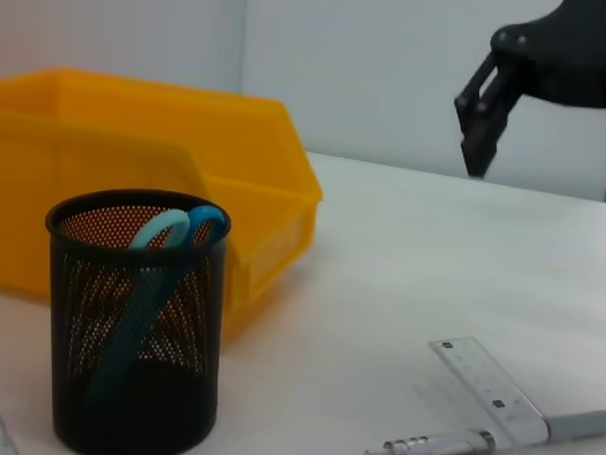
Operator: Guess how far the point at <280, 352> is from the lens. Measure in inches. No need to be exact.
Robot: About 19in
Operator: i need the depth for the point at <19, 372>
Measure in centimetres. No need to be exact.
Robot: About 43cm
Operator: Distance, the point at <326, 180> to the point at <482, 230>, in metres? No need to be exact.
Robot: About 0.17m
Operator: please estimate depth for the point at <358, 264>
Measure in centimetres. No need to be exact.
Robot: About 60cm
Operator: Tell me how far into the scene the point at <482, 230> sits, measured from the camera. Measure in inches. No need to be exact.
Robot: About 28in
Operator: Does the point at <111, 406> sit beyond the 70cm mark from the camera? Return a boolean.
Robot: False
